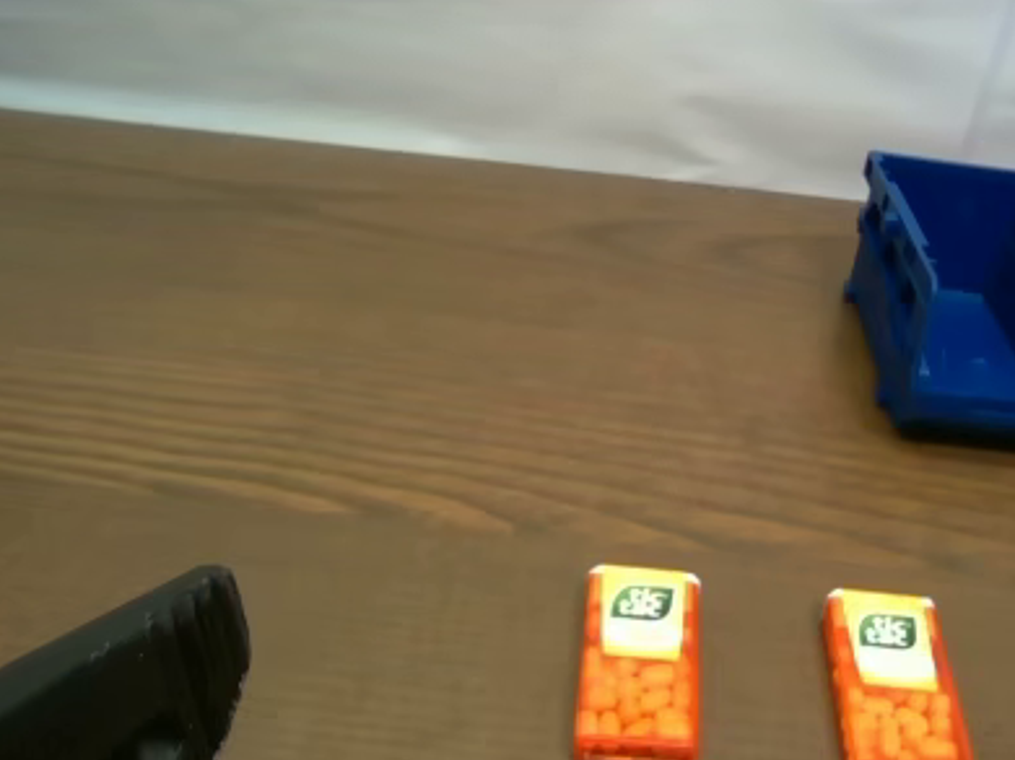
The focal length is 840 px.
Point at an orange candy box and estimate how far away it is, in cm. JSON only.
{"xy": [637, 688], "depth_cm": 26.1}
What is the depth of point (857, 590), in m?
0.299
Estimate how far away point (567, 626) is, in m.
0.289
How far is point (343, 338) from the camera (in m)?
0.416
